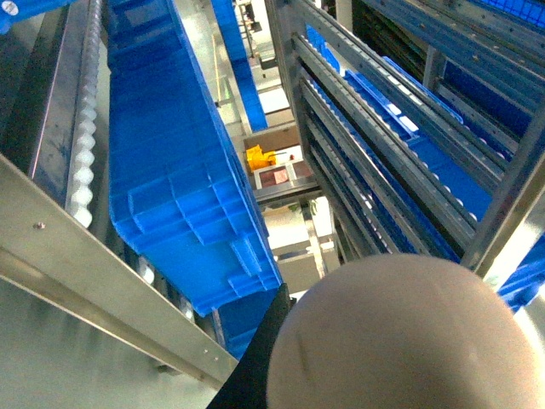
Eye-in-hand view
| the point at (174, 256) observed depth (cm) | 45.3 |
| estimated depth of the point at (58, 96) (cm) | 36.1 |
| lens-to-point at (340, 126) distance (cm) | 103.9 |
